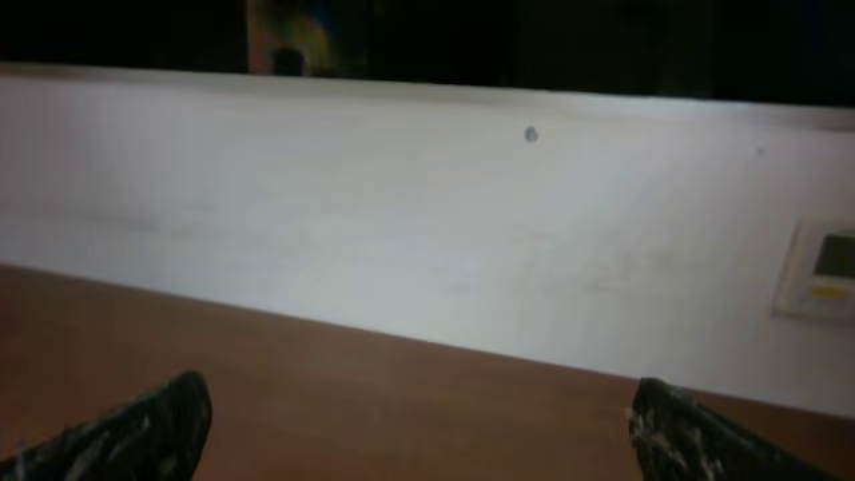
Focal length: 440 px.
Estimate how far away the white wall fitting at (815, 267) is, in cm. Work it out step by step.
Real size ≈ 13.0 cm
Edge pixels: (813, 320), (818, 221)
Size in the image = √((818 - 813)² + (320 - 221)²) = 99 px
Depth = focal length · real size / size in the image = 440 · 13.0 / 99 = 57.8 cm
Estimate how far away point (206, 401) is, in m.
0.092
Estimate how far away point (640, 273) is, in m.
0.601
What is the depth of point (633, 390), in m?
0.608
